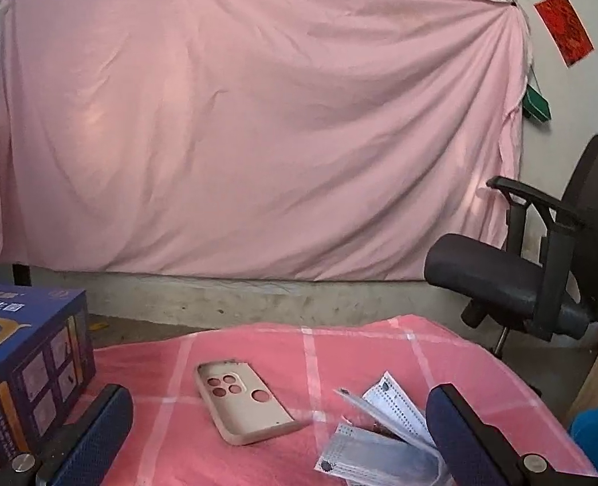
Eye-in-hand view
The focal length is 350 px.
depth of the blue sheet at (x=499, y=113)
I can't see the blue sheet here.
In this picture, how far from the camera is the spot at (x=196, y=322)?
123.4 cm.
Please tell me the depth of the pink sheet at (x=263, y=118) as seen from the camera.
104.2 cm.
